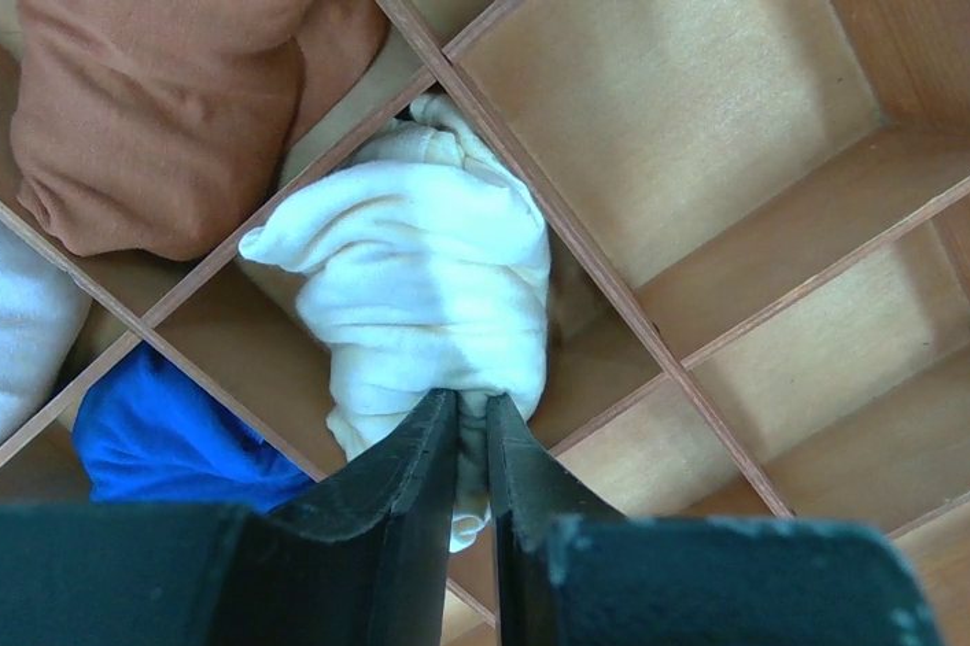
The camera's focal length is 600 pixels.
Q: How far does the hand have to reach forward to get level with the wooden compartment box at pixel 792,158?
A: ~6.1 centimeters
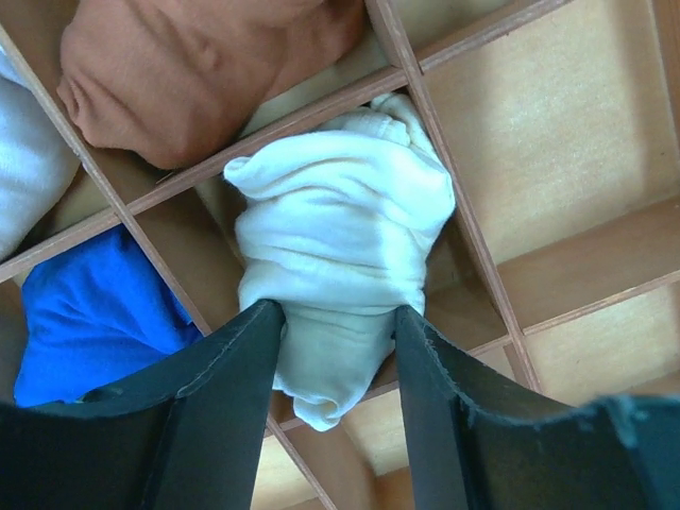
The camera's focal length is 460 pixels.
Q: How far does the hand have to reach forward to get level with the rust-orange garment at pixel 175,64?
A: ~3.0 centimeters
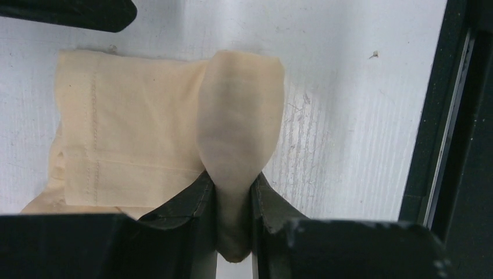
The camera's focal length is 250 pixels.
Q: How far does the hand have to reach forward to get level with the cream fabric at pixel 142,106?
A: ~2.2 centimeters
